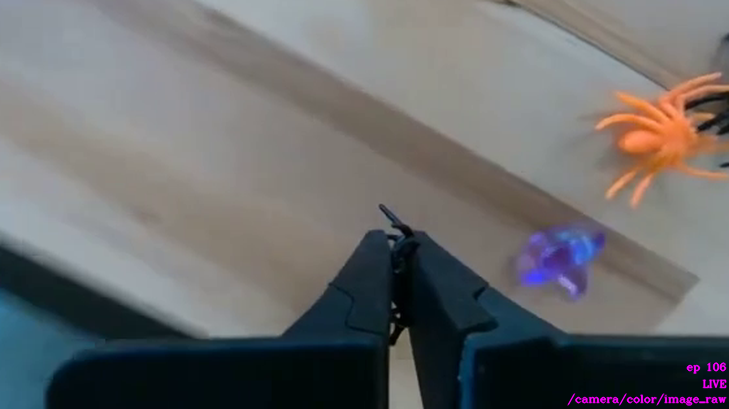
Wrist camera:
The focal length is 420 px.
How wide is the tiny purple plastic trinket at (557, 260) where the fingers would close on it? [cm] 2.0
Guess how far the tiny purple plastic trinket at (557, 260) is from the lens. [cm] 12.1
